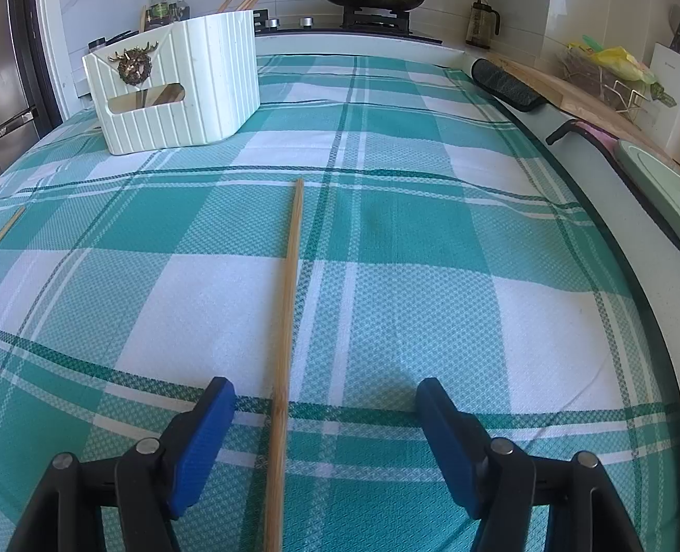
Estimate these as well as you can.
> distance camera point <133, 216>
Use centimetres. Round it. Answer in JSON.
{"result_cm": 19}
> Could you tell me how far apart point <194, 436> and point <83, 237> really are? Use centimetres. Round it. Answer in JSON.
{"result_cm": 19}
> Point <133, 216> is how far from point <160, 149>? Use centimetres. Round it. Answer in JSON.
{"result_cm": 12}
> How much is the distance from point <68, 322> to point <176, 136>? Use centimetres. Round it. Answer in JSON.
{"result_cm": 20}
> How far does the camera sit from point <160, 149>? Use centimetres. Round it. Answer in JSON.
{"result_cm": 26}
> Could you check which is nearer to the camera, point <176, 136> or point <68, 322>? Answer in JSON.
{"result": "point <68, 322>"}
